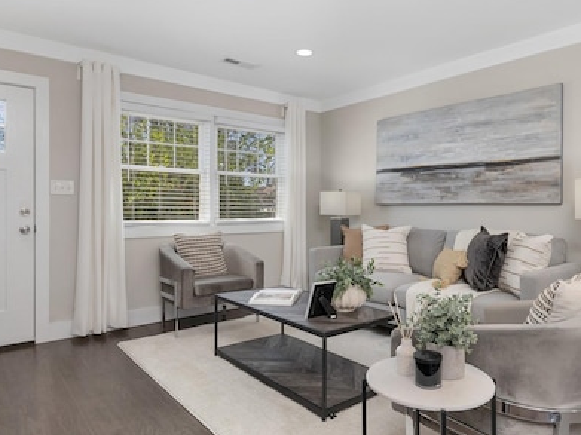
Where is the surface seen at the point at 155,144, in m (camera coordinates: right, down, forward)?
(-1.40, -0.76, 4.58)

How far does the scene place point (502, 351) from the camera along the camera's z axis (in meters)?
1.40

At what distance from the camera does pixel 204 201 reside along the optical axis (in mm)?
4902

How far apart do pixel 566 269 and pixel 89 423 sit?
3141mm

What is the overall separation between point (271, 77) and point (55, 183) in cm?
239

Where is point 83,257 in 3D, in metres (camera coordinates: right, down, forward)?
(-1.84, 0.37, 3.96)

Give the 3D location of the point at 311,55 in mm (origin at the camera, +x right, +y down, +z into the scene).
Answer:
(215, -1539, 4031)

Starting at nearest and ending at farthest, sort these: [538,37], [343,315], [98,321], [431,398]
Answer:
[431,398], [343,315], [538,37], [98,321]

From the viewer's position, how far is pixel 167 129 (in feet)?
15.3

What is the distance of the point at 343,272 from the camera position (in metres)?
2.69

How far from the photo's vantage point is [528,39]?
11.3 feet

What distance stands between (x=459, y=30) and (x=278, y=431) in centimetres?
324

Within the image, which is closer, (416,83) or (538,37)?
(538,37)

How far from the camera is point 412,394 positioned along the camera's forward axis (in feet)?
4.06

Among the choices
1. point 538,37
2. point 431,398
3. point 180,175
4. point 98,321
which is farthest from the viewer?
point 180,175

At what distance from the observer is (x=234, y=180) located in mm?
5114

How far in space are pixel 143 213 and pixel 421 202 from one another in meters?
2.90

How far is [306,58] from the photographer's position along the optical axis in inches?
162

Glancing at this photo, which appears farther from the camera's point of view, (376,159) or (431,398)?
(376,159)

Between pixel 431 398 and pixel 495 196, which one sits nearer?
pixel 431 398

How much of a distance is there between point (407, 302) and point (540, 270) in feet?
3.35

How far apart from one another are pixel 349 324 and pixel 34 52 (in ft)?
11.6

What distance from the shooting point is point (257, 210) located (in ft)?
17.4
